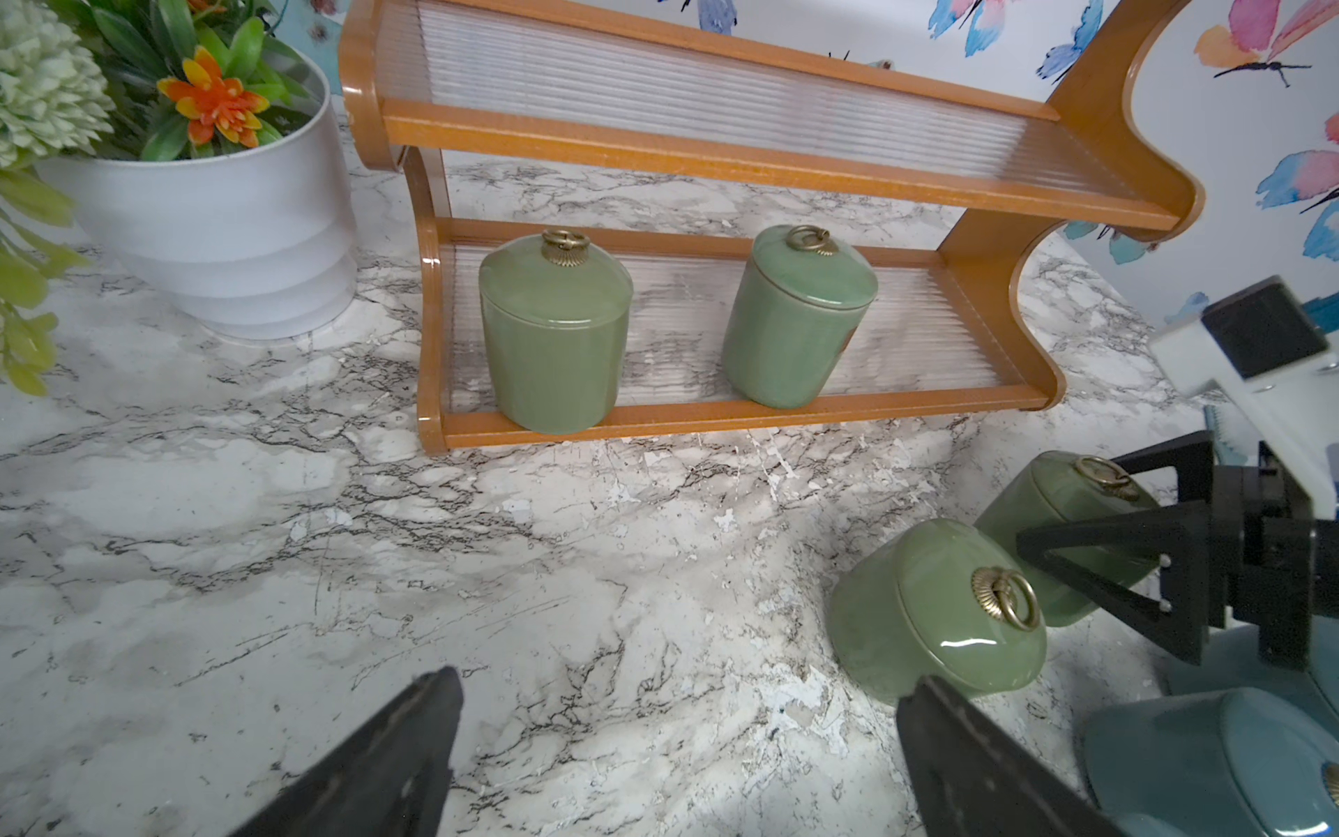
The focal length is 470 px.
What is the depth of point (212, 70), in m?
0.20
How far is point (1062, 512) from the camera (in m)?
0.25
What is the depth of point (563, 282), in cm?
22.1
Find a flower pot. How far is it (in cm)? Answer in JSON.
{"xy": [234, 231], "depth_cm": 22.2}
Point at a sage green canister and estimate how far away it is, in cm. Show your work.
Location: (932, 608)
Edge pixels: (827, 629), (1033, 594)
Span in pixels = sqrt((1033 - 827)**2 + (629 - 594)**2) = 209 px
Physical span ~ 10.0 cm
Distance from the camera = focal length * physical span / span in pixels = 470 * 10.0 / 209 = 22.5 cm
